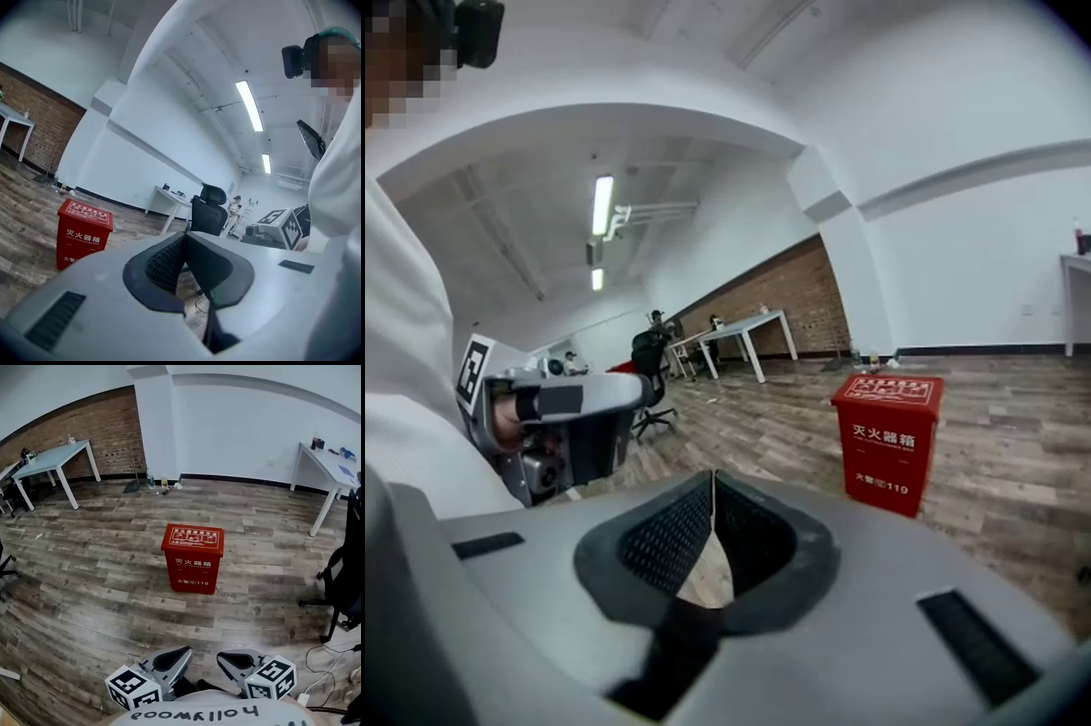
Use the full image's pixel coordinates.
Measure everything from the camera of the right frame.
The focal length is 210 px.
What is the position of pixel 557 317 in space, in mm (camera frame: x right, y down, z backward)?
(-4567, -1268, -4716)

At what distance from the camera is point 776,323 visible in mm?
3019

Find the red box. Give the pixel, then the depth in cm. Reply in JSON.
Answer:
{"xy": [888, 439], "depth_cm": 61.1}

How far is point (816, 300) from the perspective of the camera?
2414 millimetres

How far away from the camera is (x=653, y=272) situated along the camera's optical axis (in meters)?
5.05

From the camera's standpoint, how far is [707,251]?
328.0cm

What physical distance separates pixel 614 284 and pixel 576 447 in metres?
6.59

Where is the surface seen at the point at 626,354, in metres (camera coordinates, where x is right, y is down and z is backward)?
(-2.873, -0.269, -5.690)

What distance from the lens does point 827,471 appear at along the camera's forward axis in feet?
3.42

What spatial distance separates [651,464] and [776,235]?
9.017ft

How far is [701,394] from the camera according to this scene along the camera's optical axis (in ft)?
9.85

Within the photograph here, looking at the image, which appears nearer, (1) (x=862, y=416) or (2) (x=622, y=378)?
(2) (x=622, y=378)

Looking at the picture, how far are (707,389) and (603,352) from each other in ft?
12.79

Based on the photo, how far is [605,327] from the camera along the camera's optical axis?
5403 mm

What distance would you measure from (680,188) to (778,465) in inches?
151.04

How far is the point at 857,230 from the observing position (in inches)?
62.28

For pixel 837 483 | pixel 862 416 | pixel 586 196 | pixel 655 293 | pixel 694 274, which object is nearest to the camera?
pixel 862 416

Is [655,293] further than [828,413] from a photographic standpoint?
Yes
